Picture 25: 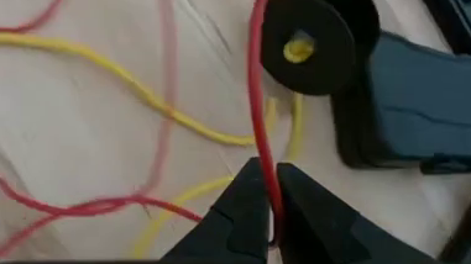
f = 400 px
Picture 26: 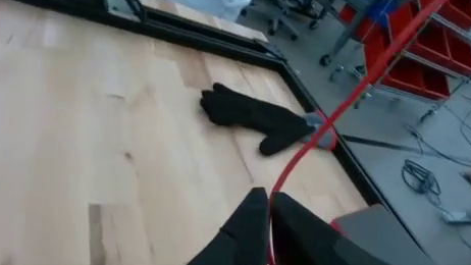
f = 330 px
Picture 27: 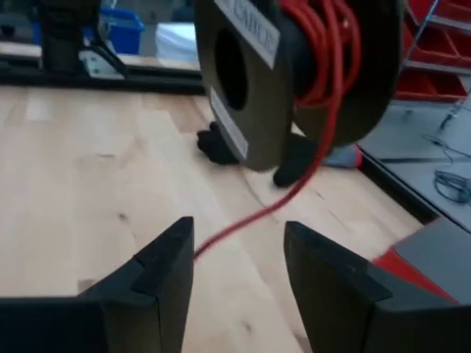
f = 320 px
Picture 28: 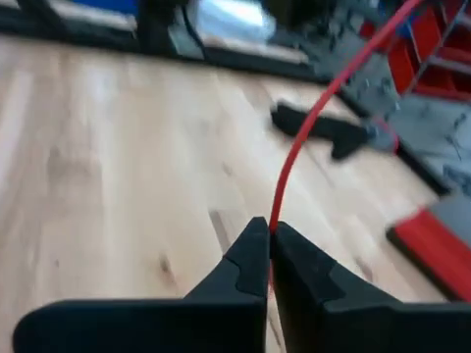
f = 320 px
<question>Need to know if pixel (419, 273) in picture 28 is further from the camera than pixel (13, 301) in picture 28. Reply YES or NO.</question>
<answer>YES.</answer>
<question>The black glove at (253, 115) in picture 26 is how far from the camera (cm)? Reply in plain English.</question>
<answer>Roughly 46.4 centimeters from the viewpoint.</answer>
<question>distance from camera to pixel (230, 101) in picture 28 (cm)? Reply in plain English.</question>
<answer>About 48.6 centimeters from the camera.</answer>
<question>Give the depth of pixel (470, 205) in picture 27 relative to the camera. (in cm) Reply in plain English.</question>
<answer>Estimated at 212.0 centimeters.</answer>
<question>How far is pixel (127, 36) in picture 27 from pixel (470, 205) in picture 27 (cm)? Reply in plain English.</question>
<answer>Approximately 230.9 centimeters.</answer>
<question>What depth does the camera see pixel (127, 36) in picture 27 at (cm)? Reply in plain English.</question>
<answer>162.3 centimeters or so.</answer>
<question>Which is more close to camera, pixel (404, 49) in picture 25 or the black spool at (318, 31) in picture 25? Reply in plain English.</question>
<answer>That would be the black spool at (318, 31) in picture 25.</answer>
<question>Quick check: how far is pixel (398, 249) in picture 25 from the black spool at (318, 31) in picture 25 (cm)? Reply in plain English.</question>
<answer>About 17.0 centimeters apart.</answer>
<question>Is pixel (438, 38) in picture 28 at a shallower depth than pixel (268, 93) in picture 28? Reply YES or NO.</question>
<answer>NO.</answer>
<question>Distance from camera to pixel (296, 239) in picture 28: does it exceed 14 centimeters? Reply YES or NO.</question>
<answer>NO.</answer>
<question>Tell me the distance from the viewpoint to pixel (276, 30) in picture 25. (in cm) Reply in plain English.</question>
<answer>22.7 centimeters, roughly.</answer>
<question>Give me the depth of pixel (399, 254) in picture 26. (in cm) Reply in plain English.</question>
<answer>The depth is 30.9 centimeters.</answer>
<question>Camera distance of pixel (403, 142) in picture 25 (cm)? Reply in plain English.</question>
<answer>Looks like 24.1 centimeters.</answer>
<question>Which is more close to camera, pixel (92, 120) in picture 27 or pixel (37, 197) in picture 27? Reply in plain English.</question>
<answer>Going with pixel (37, 197) in picture 27.</answer>
